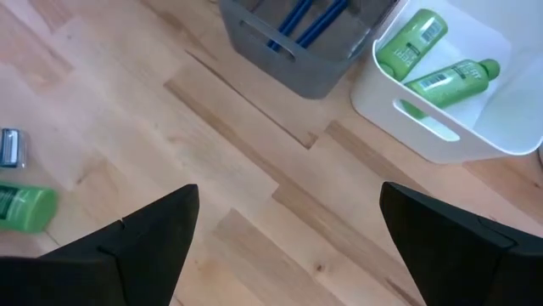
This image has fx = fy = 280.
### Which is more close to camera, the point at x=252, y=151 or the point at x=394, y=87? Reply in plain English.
The point at x=394, y=87 is nearer.

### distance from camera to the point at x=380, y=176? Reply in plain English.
That's 26.7 cm.

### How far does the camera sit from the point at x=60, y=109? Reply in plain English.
26.9 cm or so.

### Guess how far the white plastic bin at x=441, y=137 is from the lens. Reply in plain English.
22.6 cm or so.

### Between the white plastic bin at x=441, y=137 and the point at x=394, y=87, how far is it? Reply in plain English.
That's roughly 6.2 cm.

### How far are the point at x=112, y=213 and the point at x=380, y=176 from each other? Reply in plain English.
Estimated: 25.1 cm.

